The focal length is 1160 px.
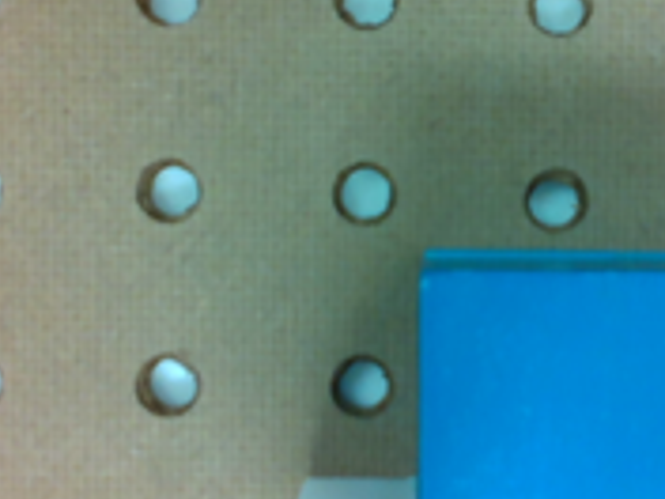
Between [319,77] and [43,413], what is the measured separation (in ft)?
0.181

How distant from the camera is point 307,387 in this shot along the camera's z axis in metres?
0.150

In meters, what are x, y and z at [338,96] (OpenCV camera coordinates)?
(0.001, -0.019, 0.147)

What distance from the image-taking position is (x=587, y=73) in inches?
5.70

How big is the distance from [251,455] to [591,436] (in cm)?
5.5

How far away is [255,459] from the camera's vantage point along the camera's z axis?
0.151 m

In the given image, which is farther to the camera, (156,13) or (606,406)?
(156,13)

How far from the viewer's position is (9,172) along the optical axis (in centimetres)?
15.0

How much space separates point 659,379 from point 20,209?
0.275 ft

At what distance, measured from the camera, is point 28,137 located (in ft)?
0.492

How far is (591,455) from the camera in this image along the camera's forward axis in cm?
10.9

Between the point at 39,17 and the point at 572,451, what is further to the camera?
the point at 39,17

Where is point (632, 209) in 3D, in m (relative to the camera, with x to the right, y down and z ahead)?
(0.038, -0.005, 0.146)

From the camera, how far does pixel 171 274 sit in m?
0.150

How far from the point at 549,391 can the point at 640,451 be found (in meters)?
0.010

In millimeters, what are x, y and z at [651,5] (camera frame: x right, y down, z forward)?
(40, -31, 144)

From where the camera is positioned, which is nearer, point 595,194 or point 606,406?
point 606,406

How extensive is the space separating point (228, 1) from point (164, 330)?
4.2cm

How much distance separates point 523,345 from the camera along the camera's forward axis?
0.356 feet

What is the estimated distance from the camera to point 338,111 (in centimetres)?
14.7
